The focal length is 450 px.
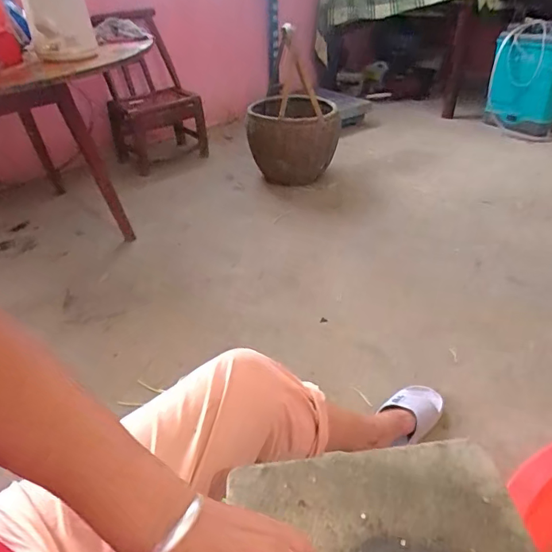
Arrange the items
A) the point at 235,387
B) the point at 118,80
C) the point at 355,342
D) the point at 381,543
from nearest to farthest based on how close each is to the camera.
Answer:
the point at 381,543 → the point at 235,387 → the point at 355,342 → the point at 118,80

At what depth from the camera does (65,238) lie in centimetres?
170.5

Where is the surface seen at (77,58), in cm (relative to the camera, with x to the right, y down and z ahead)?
(-50.0, -54.7, 112.8)

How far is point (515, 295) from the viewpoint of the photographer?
1.293 meters

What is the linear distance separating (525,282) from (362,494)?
1.102 metres

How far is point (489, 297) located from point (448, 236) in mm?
332

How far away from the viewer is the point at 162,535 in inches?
11.59

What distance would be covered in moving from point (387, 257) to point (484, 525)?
1205 millimetres

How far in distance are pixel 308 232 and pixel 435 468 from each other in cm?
126.9

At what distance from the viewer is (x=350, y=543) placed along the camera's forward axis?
415 mm

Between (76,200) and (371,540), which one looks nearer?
(371,540)

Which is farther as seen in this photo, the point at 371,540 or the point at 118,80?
the point at 118,80

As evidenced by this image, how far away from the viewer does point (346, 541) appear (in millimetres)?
417

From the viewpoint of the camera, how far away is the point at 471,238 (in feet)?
4.973

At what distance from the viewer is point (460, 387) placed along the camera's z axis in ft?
3.394

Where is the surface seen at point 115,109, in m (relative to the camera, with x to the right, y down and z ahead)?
(-0.664, -0.688, 1.852)

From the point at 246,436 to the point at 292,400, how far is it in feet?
0.288

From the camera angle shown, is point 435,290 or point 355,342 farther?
point 435,290

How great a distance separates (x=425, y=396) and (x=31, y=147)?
166.7 cm

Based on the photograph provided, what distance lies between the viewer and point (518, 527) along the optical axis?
1.349 feet

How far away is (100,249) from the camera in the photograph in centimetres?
166.5

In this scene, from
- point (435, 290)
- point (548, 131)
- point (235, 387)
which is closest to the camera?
point (235, 387)

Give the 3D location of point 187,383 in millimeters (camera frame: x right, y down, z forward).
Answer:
(-111, 135, 562)
